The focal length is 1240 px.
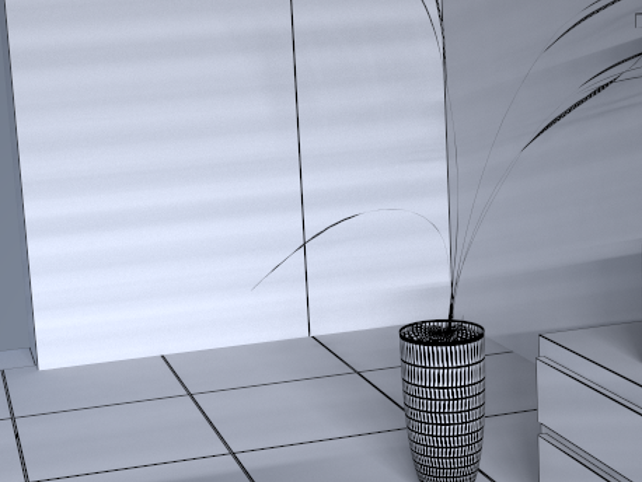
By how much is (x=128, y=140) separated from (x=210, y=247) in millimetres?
522

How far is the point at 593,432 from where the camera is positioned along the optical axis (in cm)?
288

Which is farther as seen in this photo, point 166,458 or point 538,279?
point 538,279

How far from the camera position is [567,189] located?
4063 millimetres

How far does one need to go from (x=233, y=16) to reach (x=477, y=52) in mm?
907

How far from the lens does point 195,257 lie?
4.69m

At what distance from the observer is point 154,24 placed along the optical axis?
4494 millimetres

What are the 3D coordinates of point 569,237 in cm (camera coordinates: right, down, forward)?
(80, -1, 408)

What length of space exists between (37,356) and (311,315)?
1080mm

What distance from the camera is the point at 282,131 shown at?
4713mm

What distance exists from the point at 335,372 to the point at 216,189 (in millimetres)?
835

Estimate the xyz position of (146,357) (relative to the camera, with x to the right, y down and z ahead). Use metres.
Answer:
(-0.67, 0.45, 4.69)

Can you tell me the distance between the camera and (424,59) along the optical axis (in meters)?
4.84

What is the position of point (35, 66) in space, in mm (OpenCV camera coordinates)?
(-1031, -632, 4383)

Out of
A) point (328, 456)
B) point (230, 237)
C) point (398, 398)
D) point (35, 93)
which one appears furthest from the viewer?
point (230, 237)

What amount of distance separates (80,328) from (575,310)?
1.79 m

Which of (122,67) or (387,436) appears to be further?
(122,67)

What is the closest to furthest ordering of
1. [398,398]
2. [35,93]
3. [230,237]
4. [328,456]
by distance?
[328,456] < [398,398] < [35,93] < [230,237]

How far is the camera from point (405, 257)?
4.96m

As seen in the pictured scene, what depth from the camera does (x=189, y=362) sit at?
460 centimetres

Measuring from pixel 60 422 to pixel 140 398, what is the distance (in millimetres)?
319

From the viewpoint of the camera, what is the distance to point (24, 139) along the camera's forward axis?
4414 millimetres

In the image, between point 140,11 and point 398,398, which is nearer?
point 398,398
